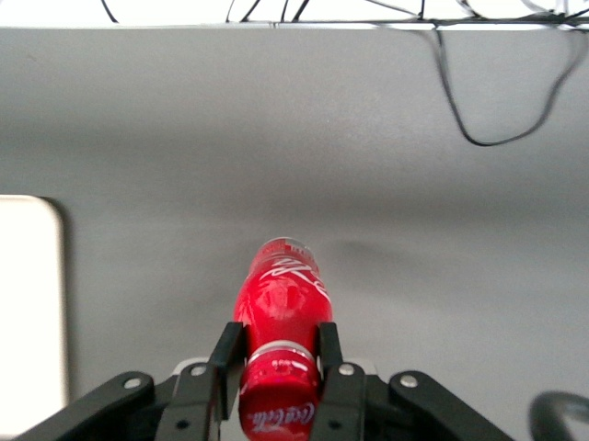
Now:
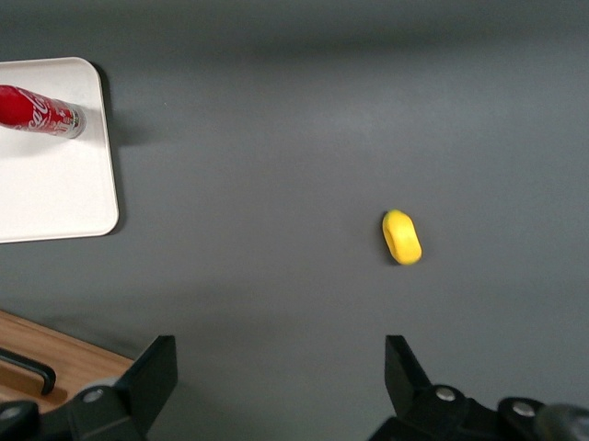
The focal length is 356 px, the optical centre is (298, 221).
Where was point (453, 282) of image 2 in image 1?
out of view
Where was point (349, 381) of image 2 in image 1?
out of view
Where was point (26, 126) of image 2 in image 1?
out of view
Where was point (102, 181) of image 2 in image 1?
[55, 362]
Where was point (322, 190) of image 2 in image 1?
hidden
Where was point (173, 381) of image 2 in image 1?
on the gripper
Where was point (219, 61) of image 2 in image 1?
[230, 218]
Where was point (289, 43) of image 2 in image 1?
[330, 203]
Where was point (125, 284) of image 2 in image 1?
out of view
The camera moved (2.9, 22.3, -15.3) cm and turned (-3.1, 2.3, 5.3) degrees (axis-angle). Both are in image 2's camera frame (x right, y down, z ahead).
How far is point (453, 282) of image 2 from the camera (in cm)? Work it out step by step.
Match in image 1: out of view, so can't triangulate
Depth ≈ 57.6 cm
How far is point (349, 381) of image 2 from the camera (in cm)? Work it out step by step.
Match in image 1: out of view, so can't triangulate
Depth ≈ 59.2 cm
